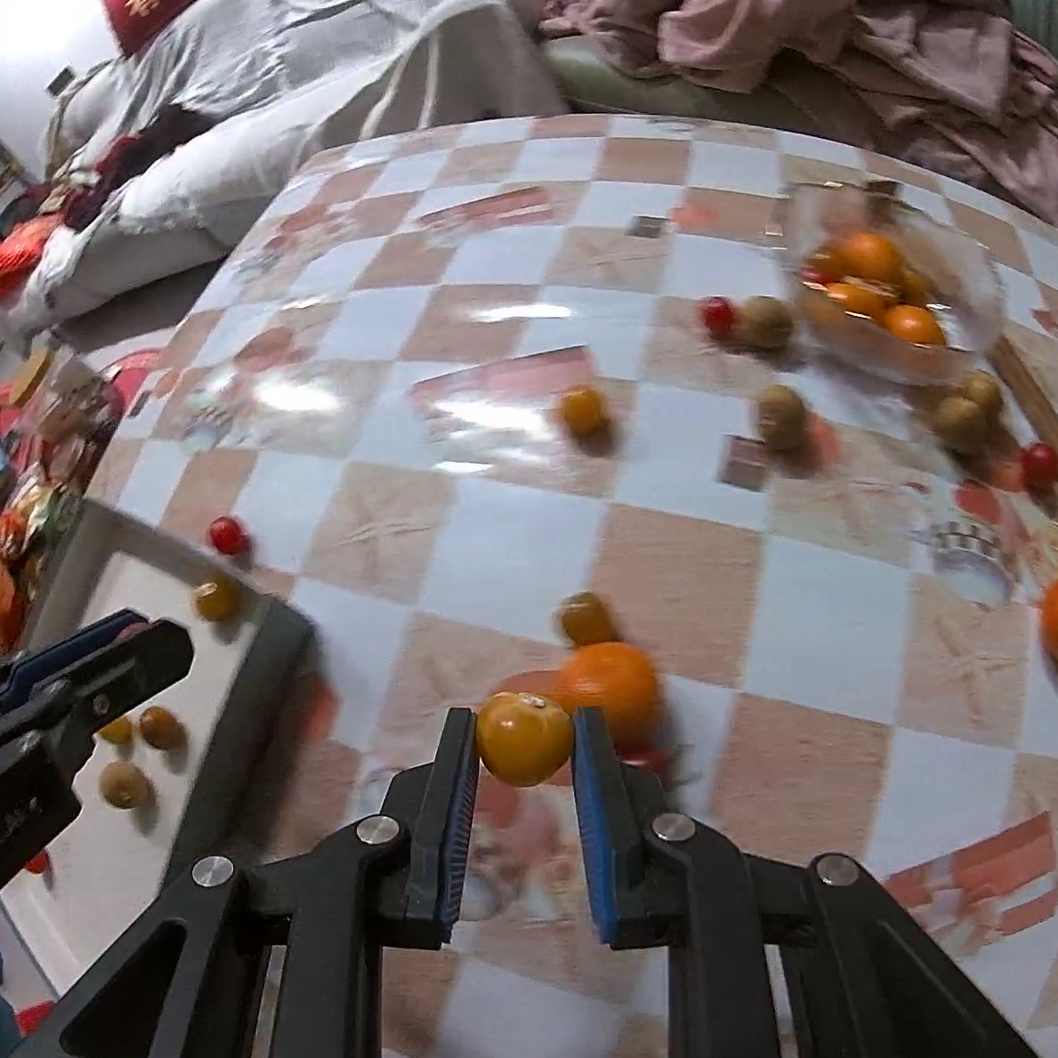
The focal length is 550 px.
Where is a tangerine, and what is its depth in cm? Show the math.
Position in the image: (611, 677)
Endpoints: (575, 650), (656, 724)
Apparent span = √((656 - 575)² + (724 - 650)²) = 110 px
Actual span ≈ 3.6 cm
Distance = focal length · actual span / apparent span = 550 · 3.6 / 110 = 18.0 cm
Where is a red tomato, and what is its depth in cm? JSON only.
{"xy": [714, 311], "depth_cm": 22.3}
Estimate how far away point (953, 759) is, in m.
0.154
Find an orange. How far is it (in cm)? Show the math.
Position in the image: (522, 733)
Endpoints: (524, 693), (524, 786)
Apparent span = 786 - 693 = 93 px
Actual span ≈ 2.0 cm
Distance = focal length · actual span / apparent span = 550 · 2.0 / 93 = 11.8 cm
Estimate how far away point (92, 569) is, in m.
0.287
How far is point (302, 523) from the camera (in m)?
0.255
